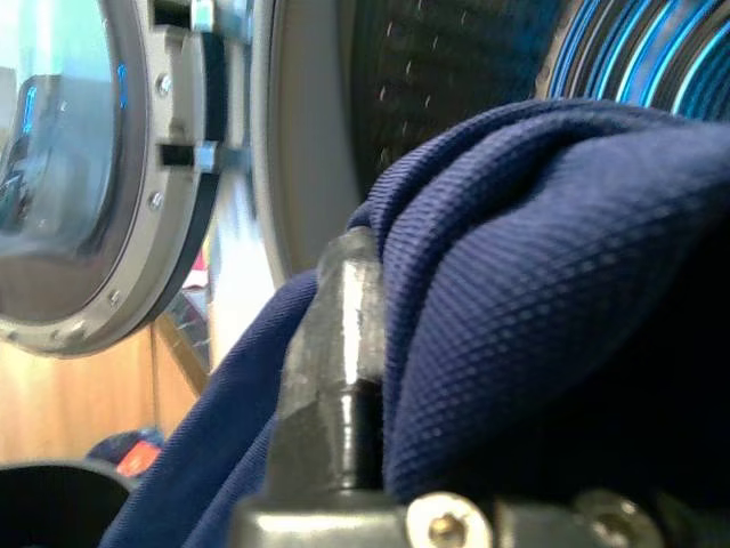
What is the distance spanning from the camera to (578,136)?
0.061 meters

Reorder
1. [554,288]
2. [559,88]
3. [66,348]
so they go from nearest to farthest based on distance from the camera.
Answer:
[554,288] → [66,348] → [559,88]

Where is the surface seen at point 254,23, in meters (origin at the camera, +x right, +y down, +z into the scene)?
(-0.062, -0.135, 0.252)

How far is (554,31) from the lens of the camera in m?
0.555

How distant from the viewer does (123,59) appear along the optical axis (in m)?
0.263

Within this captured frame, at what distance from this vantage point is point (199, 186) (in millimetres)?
273

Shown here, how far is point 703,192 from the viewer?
5.2 cm

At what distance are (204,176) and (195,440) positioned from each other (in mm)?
195

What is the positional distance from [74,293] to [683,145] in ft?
1.215

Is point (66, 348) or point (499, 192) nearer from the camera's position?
point (499, 192)

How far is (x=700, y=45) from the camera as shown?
501 mm

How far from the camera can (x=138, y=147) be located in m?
0.273

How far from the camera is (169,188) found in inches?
10.77

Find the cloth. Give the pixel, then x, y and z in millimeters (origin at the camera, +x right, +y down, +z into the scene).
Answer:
(546,285), at (21, 2, 54)

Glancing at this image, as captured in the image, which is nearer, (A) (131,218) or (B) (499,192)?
(B) (499,192)

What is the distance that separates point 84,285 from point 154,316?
2.18 inches

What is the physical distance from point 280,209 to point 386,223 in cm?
21.0

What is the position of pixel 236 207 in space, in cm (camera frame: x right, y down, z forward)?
(-8.3, -3.9, 29.4)
